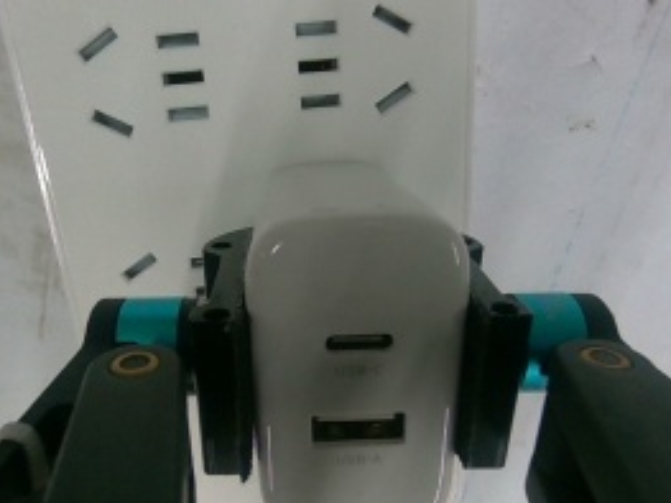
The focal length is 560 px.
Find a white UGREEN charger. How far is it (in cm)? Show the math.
Pixel: (358, 261)
Endpoints: (253, 348), (460, 348)
Span in pixels = 460 - 253 = 207 px
Physical span ≈ 2.8 cm
Depth = focal length * physical span / span in pixels = 560 * 2.8 / 207 = 7.6 cm
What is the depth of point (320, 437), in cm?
7.6
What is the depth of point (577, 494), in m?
0.063
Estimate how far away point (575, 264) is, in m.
0.156
